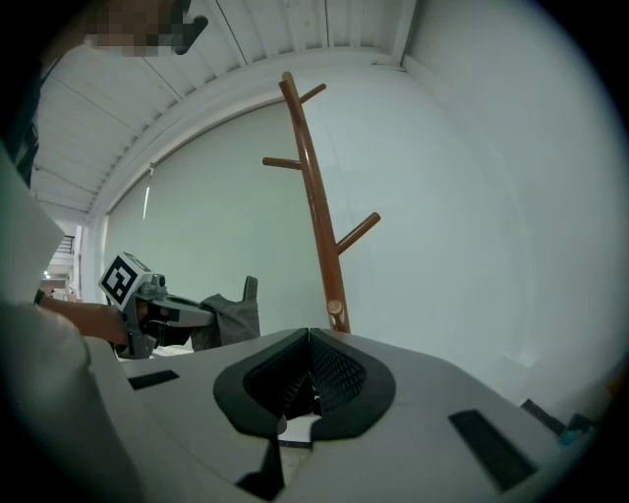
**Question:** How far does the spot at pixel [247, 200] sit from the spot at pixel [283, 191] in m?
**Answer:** 0.237 m

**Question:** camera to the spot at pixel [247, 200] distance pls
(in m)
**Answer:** 0.844 m

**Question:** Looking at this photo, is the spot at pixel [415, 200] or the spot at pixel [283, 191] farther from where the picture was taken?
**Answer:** the spot at pixel [283, 191]

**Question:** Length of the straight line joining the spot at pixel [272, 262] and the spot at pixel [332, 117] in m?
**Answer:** 0.840 m

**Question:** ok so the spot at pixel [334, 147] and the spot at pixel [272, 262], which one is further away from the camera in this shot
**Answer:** the spot at pixel [272, 262]

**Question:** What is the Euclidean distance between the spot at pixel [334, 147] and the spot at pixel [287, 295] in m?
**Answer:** 0.778 m

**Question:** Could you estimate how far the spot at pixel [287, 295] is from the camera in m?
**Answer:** 0.799 m

